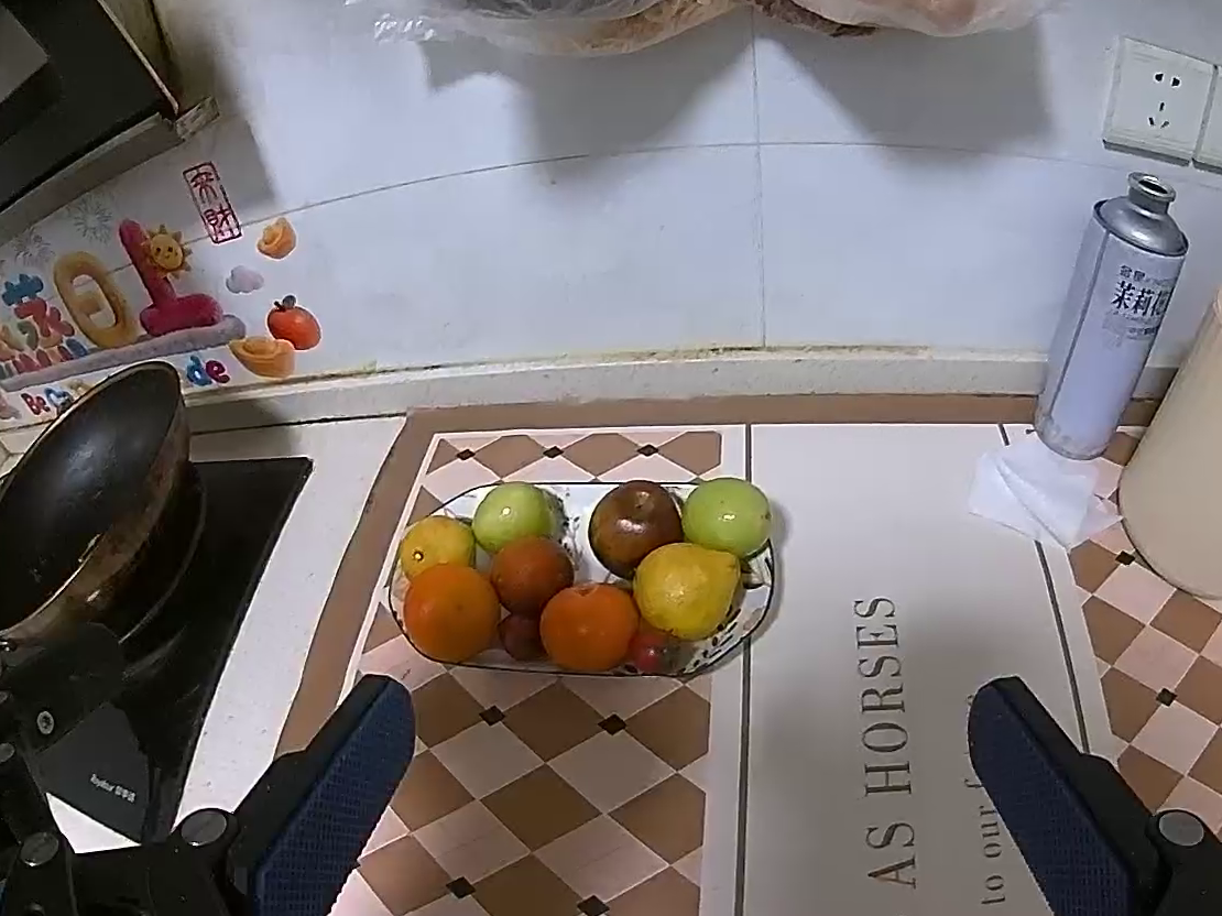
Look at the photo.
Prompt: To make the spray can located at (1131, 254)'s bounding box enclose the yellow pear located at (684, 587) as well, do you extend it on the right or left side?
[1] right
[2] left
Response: 2

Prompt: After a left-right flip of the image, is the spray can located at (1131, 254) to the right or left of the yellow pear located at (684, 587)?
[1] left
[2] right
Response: 1

